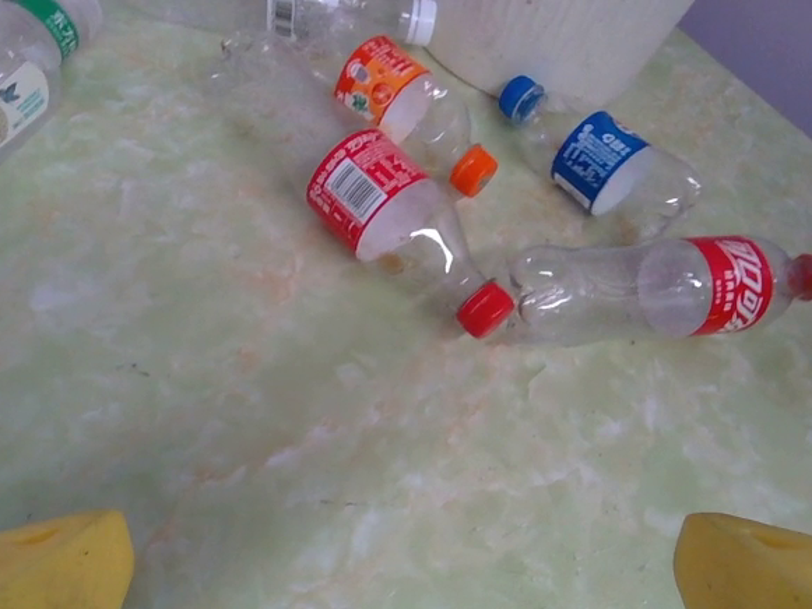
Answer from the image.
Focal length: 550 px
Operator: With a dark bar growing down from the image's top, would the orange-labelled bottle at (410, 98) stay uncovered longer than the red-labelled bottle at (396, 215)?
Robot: No.
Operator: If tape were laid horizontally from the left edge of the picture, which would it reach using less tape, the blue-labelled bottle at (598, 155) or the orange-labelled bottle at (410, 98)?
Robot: The orange-labelled bottle.
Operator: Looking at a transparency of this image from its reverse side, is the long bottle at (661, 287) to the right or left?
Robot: Left.
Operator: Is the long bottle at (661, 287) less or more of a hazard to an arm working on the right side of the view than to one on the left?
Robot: More.
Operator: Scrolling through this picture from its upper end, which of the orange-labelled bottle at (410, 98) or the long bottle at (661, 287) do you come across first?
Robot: The orange-labelled bottle.
